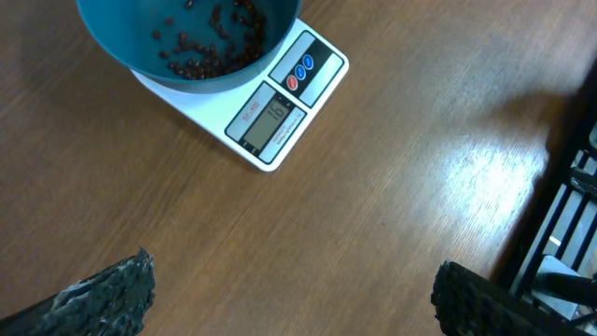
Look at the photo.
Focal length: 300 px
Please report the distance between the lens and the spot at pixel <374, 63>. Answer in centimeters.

34.7

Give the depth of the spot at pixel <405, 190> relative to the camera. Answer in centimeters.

32.5

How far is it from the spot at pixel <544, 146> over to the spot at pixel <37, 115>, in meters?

0.553

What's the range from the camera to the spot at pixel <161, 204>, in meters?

0.298

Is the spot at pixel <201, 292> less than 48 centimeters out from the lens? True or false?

True.

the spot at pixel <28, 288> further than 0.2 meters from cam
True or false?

True.

